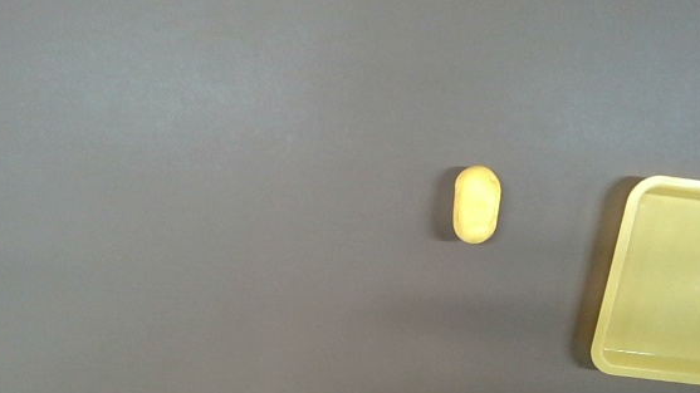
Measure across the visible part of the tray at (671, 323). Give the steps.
Real size ≈ 25.8 cm
Opposite edges: (666, 379), (689, 180)
Size in the image = sqrt((689 - 666)^2 + (379 - 180)^2) = 200 px
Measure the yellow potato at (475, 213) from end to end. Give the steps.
Real size ≈ 9.0 cm
Opposite edges: (473, 243), (479, 165)
Size in the image = sqrt((479 - 473)^2 + (243 - 165)^2) = 78 px
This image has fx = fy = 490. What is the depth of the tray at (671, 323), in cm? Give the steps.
Distance = focal length * real size / size in the image = 490 * 25.8 / 200 = 63.2 cm
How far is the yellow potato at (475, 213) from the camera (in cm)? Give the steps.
Distance = focal length * real size / size in the image = 490 * 9.0 / 78 = 56.5 cm
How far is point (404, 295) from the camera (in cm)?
63.9
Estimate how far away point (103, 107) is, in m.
0.604
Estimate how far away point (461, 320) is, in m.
0.644
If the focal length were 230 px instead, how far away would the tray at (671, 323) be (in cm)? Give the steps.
Distance = focal length * real size / size in the image = 230 * 25.8 / 200 = 29.7 cm
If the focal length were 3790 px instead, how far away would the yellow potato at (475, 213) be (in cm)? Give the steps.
Distance = focal length * real size / size in the image = 3790 * 9.0 / 78 = 437.3 cm
